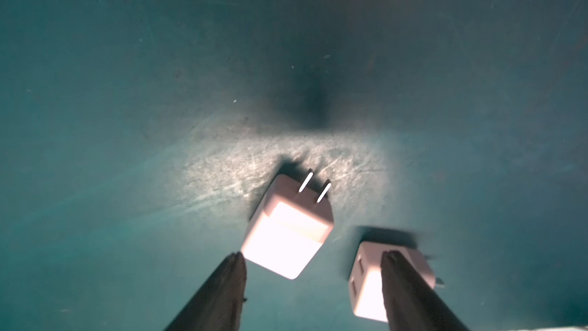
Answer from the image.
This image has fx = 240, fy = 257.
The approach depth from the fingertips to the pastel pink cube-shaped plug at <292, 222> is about 38 millimeters.
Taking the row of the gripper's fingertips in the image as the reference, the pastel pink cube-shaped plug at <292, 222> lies above it.
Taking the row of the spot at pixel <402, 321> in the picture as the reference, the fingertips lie above it.
